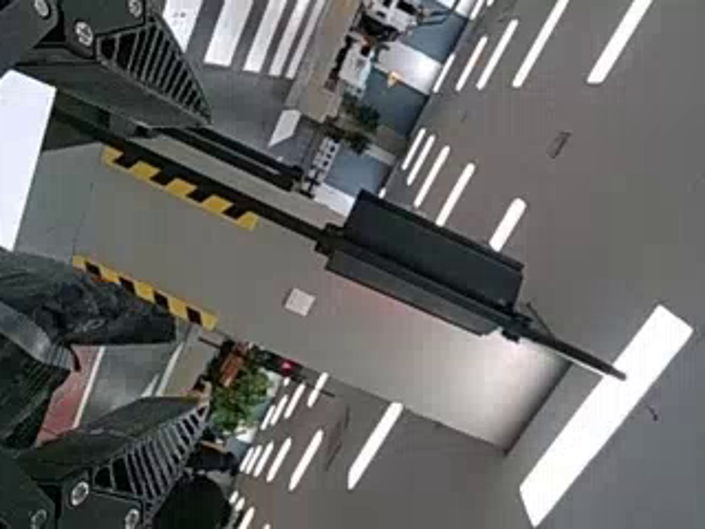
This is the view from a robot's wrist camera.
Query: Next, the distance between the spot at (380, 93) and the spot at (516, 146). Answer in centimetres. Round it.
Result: ~711 cm
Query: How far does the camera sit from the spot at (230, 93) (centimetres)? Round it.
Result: ~355 cm
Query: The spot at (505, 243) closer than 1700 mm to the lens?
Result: no
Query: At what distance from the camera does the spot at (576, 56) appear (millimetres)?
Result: ~4475 mm
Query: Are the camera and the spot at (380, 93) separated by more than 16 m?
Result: no
